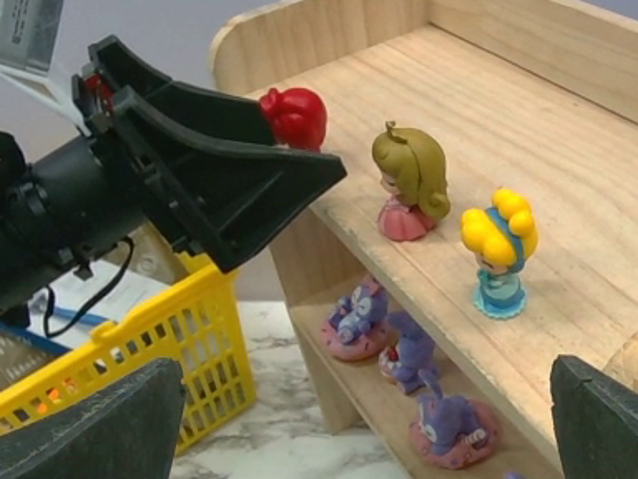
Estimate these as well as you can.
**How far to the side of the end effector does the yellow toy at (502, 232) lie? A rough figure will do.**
right: 0.05 m

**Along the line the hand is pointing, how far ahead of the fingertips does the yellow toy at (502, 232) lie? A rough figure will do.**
roughly 0.10 m

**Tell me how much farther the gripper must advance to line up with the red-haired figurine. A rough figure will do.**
roughly 0.23 m

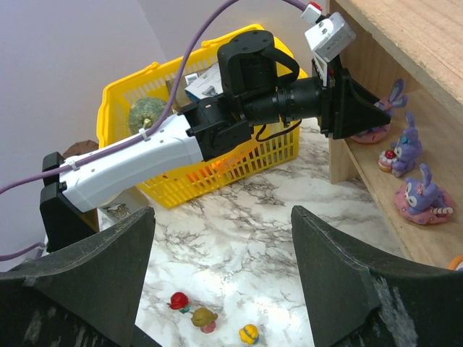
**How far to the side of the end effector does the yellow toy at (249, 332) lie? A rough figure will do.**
right: 0.03 m

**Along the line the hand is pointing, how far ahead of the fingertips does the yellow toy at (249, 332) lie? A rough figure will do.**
roughly 0.02 m

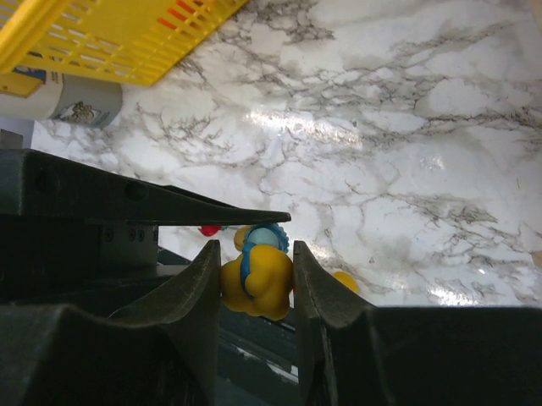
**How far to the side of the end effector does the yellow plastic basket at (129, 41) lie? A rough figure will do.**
left: 0.18 m

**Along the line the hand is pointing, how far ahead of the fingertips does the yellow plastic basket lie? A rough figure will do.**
roughly 0.35 m

